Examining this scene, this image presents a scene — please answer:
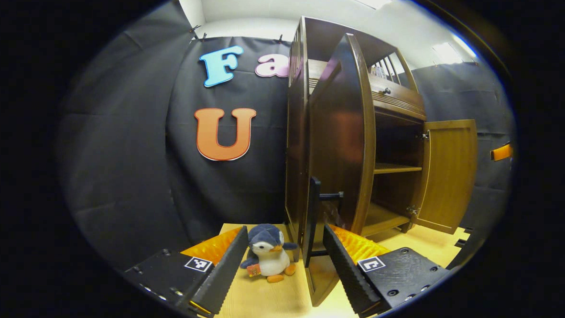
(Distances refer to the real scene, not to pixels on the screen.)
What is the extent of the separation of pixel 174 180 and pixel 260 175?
436 millimetres

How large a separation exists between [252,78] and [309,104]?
1.793 feet

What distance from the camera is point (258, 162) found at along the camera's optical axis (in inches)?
28.79

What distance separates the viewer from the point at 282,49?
74.0cm

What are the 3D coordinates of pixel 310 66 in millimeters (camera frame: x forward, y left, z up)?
(344, -73, 290)

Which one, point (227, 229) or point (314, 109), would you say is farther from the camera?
point (227, 229)

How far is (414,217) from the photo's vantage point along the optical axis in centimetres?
43.5

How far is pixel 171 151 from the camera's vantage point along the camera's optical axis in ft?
1.926

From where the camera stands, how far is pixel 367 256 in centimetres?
6.4

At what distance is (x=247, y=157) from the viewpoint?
71.7cm

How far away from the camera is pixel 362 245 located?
80 millimetres

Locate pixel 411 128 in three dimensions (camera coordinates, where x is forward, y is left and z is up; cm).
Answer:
(48.8, -56.9, 15.9)

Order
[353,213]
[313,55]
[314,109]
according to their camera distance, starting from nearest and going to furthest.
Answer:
[353,213], [314,109], [313,55]

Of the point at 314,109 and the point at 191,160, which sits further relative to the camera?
the point at 191,160

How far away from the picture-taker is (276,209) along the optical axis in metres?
0.765

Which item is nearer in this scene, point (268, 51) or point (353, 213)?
point (353, 213)

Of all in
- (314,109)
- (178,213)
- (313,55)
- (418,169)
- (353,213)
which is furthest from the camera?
(313,55)

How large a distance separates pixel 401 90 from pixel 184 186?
3.454 feet

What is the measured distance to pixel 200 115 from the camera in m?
0.635

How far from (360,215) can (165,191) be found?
708 millimetres

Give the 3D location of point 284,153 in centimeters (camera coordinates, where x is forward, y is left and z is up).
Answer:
(76.0, -1.1, 3.0)

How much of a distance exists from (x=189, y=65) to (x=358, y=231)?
101.0 centimetres

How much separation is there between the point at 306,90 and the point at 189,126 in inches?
22.47
